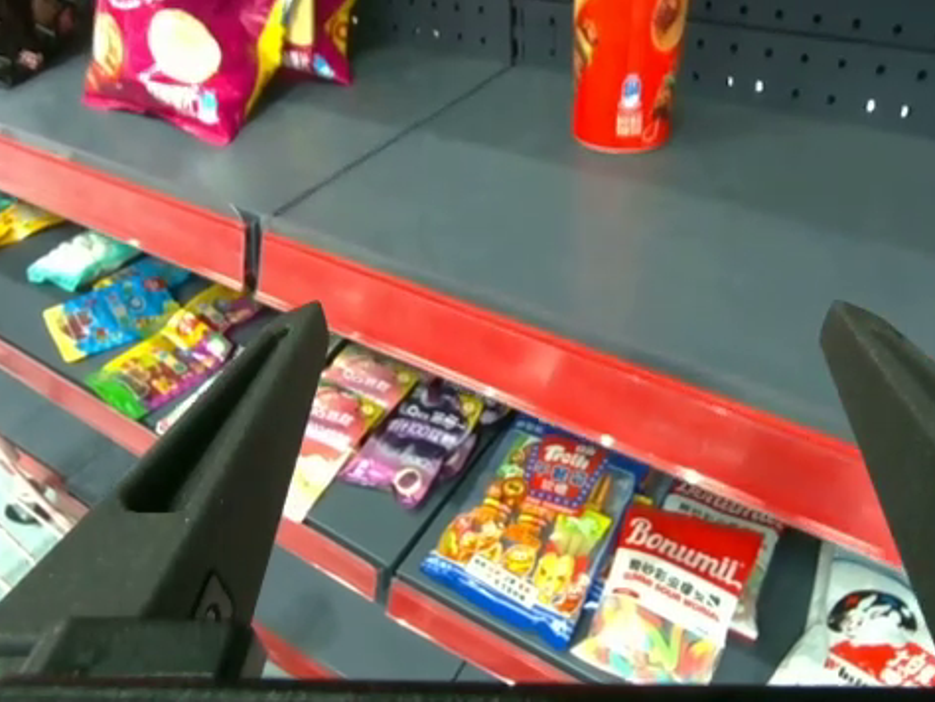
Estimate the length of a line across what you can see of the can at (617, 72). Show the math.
Real size ≈ 6.1 cm
Edges: (575, 72), (675, 72)
Size in pixels = 675 − 575 = 100 px
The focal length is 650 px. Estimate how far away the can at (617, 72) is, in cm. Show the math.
Depth = focal length × real size / size in pixels = 650 × 6.1 / 100 = 39.6 cm
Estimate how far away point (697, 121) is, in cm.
46.1
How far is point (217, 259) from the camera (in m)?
0.38
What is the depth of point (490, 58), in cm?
56.8
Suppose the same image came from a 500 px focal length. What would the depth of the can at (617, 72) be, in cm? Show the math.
Depth = focal length × real size / size in pixels = 500 × 6.1 / 100 = 30.5 cm
